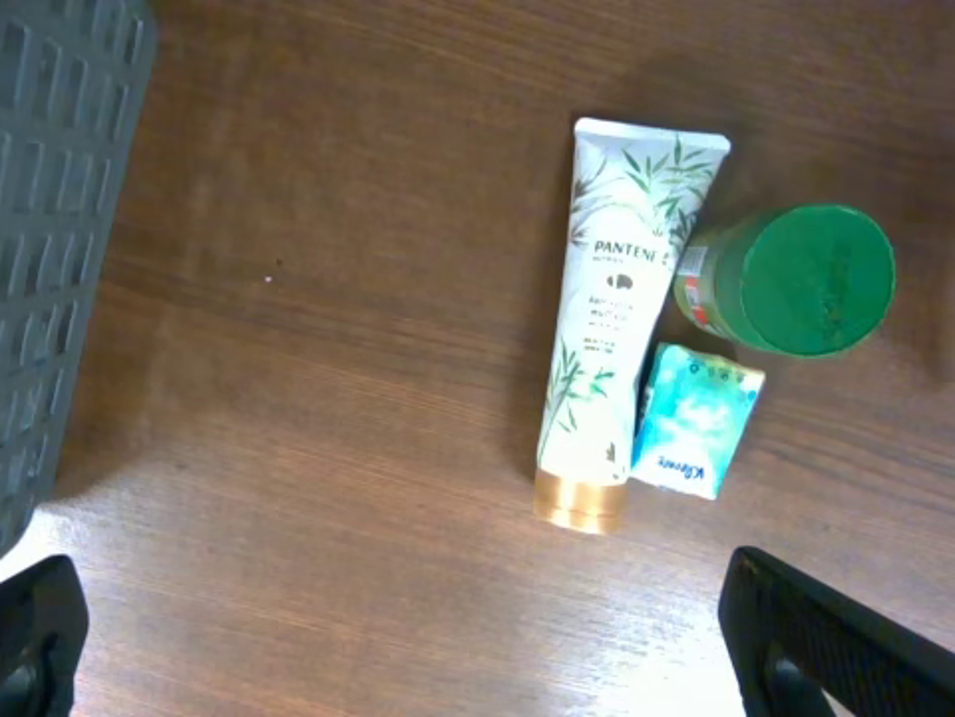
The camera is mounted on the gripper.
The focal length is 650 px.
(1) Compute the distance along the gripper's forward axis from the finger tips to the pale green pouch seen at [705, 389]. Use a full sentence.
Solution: The fingertips would draw level with the pale green pouch seen at [705, 389] after a forward move of 0.22 meters.
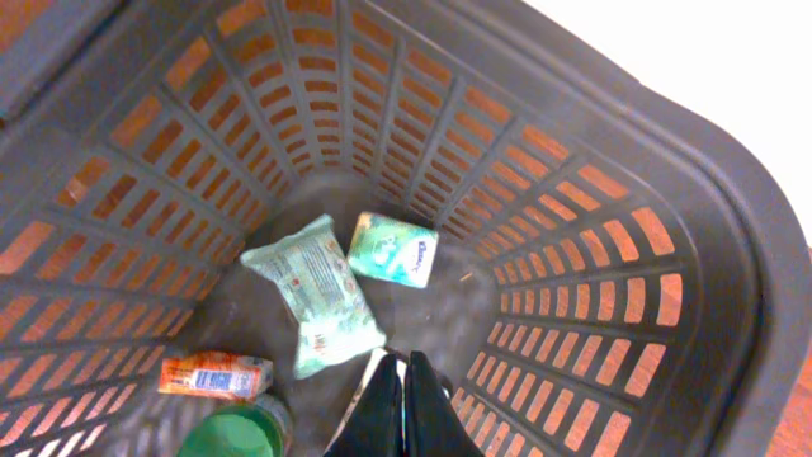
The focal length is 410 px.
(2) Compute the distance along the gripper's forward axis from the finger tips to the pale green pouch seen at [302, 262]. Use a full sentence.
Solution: The fingertips would draw level with the pale green pouch seen at [302, 262] after a forward move of 0.24 meters.
